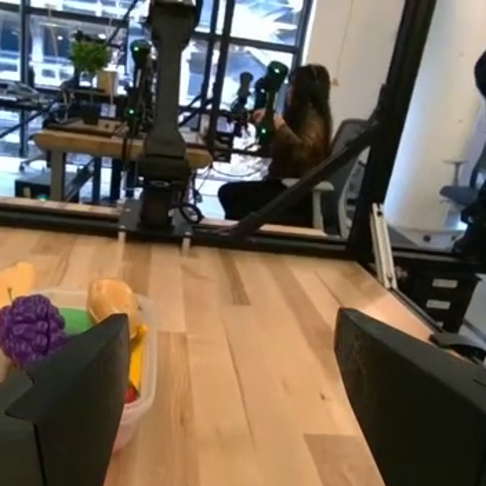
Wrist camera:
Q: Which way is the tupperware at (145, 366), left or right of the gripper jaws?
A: Left!
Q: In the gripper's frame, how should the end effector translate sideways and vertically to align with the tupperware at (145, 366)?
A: Left: 4.5cm and down: 14.3cm.
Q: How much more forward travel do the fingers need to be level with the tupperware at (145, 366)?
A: Approx. 19.7cm.
